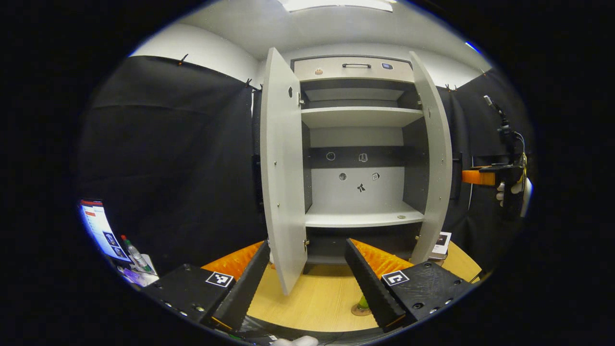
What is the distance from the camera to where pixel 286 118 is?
0.357m

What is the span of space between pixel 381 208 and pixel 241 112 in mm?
1112

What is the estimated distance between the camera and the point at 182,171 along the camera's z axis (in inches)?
23.73

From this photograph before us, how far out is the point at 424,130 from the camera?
1.396 ft

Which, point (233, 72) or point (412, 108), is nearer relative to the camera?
point (412, 108)

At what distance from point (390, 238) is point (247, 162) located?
1069mm

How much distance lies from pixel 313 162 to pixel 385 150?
356 mm

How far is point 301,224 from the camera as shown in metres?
0.460

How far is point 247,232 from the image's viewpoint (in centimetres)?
107.6

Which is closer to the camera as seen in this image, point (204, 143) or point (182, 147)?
point (182, 147)

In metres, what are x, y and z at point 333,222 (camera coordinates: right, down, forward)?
(0.082, 0.187, 0.525)

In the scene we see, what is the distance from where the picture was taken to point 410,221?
452mm

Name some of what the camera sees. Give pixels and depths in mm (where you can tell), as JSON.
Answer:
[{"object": "cabinet", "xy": [358, 144], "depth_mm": 686}, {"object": "brown coaster", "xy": [358, 311]}, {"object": "tabletop", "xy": [317, 298]}, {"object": "black-and-white square marker", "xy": [219, 279], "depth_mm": 65}]

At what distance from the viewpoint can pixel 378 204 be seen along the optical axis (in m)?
0.686

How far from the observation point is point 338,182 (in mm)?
738

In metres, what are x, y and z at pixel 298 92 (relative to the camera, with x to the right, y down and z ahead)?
(-0.041, -0.324, 0.457)

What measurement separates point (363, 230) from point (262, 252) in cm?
70.8

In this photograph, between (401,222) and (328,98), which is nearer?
(401,222)
